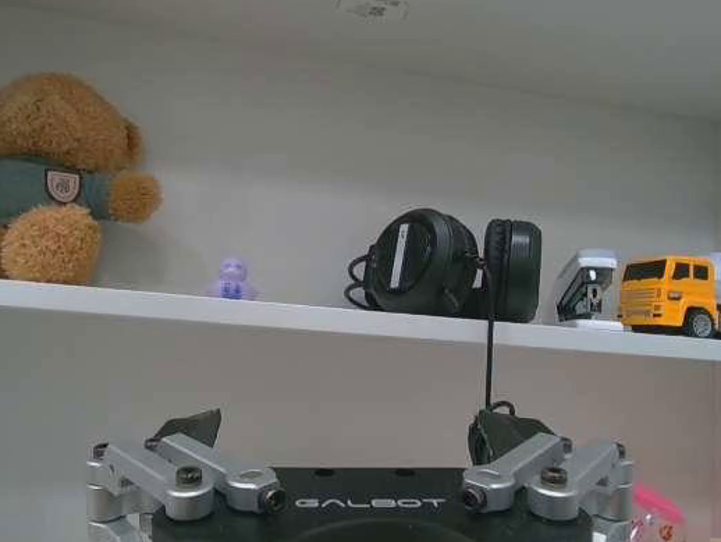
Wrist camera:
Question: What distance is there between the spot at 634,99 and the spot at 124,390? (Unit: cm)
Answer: 77.0 cm

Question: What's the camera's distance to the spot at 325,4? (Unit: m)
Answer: 0.527 m

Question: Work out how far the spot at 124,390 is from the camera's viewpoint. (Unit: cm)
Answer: 53.7 cm

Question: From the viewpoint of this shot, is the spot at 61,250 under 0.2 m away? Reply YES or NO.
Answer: NO

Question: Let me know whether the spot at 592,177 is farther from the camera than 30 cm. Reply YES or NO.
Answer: YES

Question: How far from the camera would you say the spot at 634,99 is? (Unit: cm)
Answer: 69.2 cm

